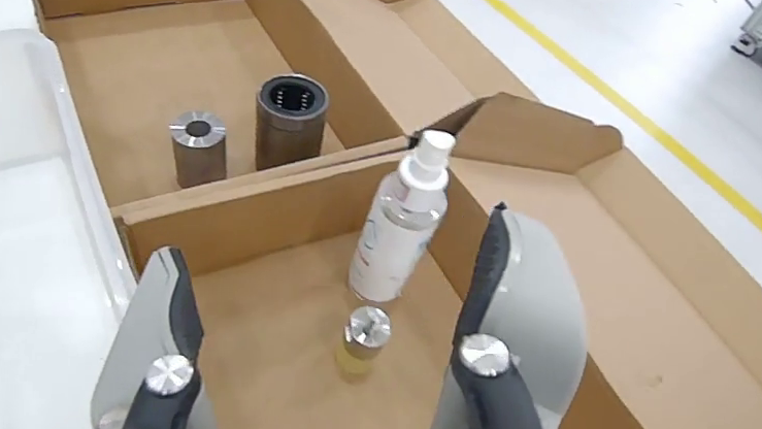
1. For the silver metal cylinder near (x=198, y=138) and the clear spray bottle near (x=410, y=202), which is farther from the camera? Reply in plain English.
The silver metal cylinder is more distant.
